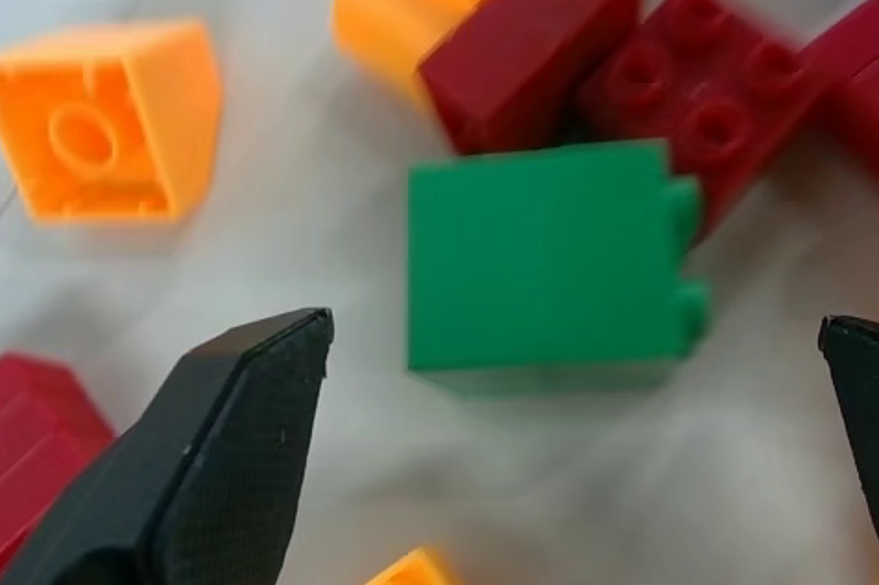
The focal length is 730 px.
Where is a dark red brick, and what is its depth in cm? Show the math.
Position in the image: (711, 87)
Edges: (632, 37), (772, 157)
Apparent size = √((772 - 632)² + (157 - 37)²) = 184 px
True size ≈ 3.1 cm
Distance = focal length · true size / apparent size = 730 · 3.1 / 184 = 12.3 cm
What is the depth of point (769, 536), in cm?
11.6
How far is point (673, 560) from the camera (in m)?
0.118
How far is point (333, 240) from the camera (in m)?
0.140
